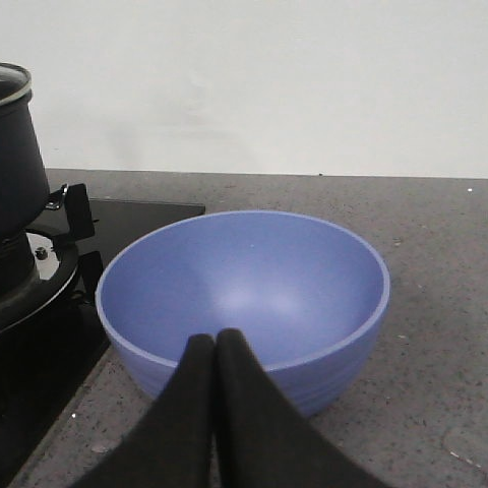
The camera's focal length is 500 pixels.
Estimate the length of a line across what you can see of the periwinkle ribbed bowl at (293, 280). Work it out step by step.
Real span ≈ 13.7 cm
Opposite edges: (98, 290), (379, 323)
Span in the image = √((379 − 98)² + (323 − 290)²) = 283 px
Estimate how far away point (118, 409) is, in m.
0.28
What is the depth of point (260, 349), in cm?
30.1
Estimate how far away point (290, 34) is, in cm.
51.0
